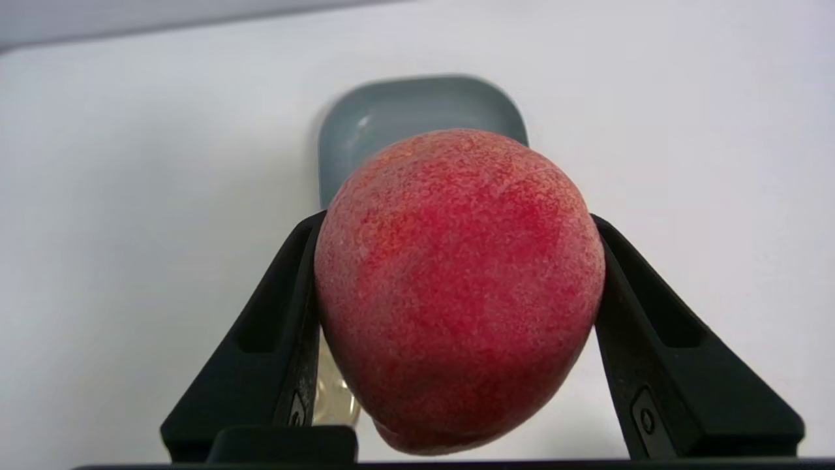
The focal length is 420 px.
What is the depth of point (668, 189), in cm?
28.9
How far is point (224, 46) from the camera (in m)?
0.309
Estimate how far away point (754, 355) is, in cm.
26.9
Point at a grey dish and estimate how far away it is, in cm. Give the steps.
Position in the image: (418, 111)
Opposite edges: (318, 154), (507, 96)
Span in the image = √((507 − 318)² + (154 − 96)²) = 198 px
Actual span ≈ 13.0 cm
Distance = focal length × actual span ÷ span in the image = 420 × 13.0 ÷ 198 = 27.6 cm
